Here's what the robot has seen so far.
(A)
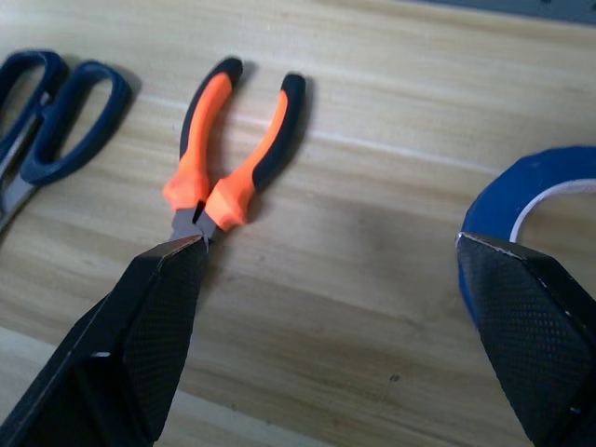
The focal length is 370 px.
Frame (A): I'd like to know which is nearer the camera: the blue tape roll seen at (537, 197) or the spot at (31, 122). The blue tape roll seen at (537, 197), it seems.
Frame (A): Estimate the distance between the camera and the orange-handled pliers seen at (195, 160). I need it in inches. It's about 6.9 inches away.
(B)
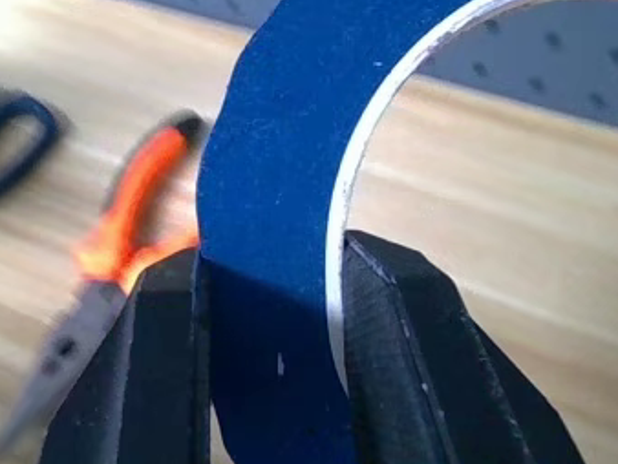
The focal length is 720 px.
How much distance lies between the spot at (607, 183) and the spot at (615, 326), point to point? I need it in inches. About 2.5 inches.
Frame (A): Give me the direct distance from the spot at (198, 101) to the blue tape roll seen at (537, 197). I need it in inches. Around 6.6 inches.
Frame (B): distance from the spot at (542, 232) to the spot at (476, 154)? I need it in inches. Somewhere around 1.7 inches.
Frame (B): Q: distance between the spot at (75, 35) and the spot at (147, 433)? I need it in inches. approx 13.2 inches
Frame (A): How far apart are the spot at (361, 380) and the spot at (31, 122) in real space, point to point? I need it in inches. Straight line: 8.5 inches.
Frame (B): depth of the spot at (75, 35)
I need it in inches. The camera is 14.1 inches from the spot at (75, 35).
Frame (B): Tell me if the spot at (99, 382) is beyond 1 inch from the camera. yes
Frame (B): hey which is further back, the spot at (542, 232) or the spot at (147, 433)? The spot at (542, 232) is further away.
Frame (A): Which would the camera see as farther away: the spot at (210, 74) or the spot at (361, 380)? the spot at (210, 74)
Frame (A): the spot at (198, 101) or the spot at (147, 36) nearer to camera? The spot at (198, 101) is nearer.
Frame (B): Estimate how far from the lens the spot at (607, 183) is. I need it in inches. It's roughly 11.9 inches from the lens.
